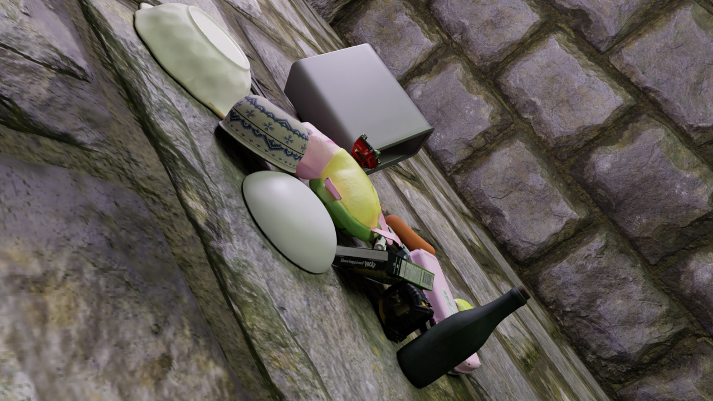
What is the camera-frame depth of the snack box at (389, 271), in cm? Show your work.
Edges: (333, 258), (434, 275)
Real size across the view ~ 13.9 cm
Size in the image = sqrt((434 - 333)**2 + (275 - 258)**2) = 102 px
Focal length ~ 510 px
Depth = focal length * real size / size in the image = 510 * 13.9 / 102 = 69.5 cm
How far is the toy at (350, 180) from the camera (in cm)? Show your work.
Edges: (302, 122), (399, 246)
Real size across the view ~ 23.2 cm
Size in the image = sqrt((399 - 302)**2 + (246 - 122)**2) = 157 px
Depth = focal length * real size / size in the image = 510 * 23.2 / 157 = 75.4 cm
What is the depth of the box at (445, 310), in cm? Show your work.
Edges: (424, 249), (465, 374)
Real size across the view ~ 20.7 cm
Size in the image = sqrt((465 - 424)**2 + (374 - 249)**2) = 132 px
Depth = focal length * real size / size in the image = 510 * 20.7 / 132 = 80.0 cm
